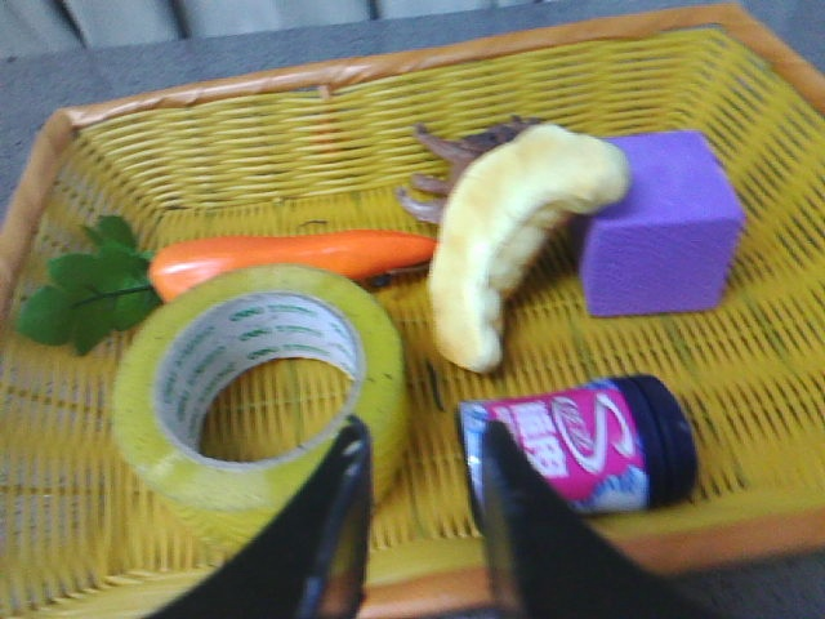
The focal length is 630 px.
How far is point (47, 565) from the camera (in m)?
0.226
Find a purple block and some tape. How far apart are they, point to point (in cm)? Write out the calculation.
Purple block: pixel (658, 250), depth: about 27.8 cm
Tape: pixel (304, 312), depth: about 27.9 cm
Gap across the image: about 15.8 cm
Depth gap = 27.9 - 27.8 = 0.1 cm
Total distance = sqrt(gap across the image^2 + depth gap^2) = sqrt(15.8^2 + 0.1^2) = 15.8 cm
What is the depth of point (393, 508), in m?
0.259
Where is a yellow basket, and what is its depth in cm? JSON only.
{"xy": [264, 154], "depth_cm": 37.1}
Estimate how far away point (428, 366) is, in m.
0.301
